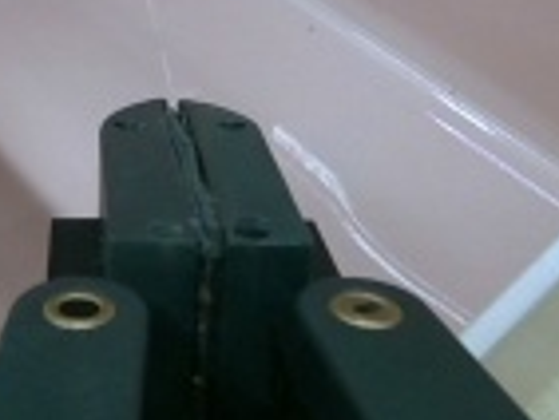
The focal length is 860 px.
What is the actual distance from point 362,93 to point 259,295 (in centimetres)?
18.2

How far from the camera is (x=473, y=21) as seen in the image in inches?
9.09

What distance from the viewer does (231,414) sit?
0.084 m

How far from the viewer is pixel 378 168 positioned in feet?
0.803

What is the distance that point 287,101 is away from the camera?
25.6 centimetres

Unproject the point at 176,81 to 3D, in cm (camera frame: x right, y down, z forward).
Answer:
(-3.2, -3.9, 26.1)

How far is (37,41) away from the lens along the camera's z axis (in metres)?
0.270

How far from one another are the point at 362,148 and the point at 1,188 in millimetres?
102

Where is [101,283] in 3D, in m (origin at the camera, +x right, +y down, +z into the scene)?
(-0.016, 0.007, 0.075)

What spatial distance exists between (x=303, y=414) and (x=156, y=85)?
0.639 feet

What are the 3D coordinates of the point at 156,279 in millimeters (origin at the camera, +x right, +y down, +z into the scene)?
(-12, 7, 81)

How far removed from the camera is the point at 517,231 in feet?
0.770

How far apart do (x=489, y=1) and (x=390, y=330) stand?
167 millimetres

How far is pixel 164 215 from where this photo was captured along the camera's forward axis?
0.278 ft

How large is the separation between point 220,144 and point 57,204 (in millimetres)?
151

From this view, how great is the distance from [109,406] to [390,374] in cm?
2.1

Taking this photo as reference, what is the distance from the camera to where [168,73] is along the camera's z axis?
0.262m

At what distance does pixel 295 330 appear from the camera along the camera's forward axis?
2.93 inches
